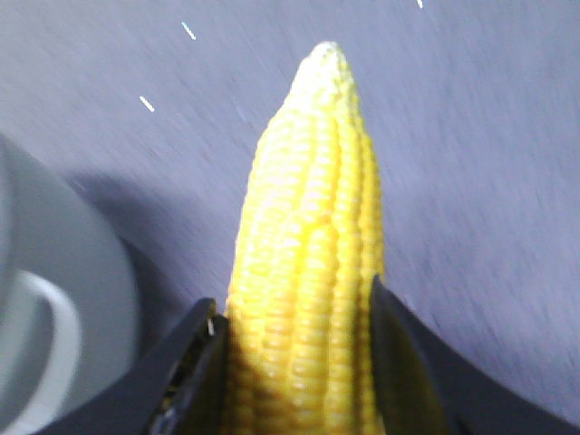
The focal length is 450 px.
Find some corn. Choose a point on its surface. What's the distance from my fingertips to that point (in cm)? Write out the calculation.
Where the fingertips would meet: at (298, 329), depth ≈ 11.7 cm
Corn: at (311, 251), depth ≈ 11.3 cm
Forward = object depth - fingertip depth = 11.3 - 11.7 = -0.4 cm
Right of the fingertips ≈ 0.3 cm
Down from the fingertips ≈ -2.1 cm
Straight-line distance = √(forward² + right² + down²) = √((-0.4)² + 0.3² + (-2.1)²) = 2.2 cm
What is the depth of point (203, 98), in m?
0.410
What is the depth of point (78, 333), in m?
0.176
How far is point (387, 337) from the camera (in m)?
0.098
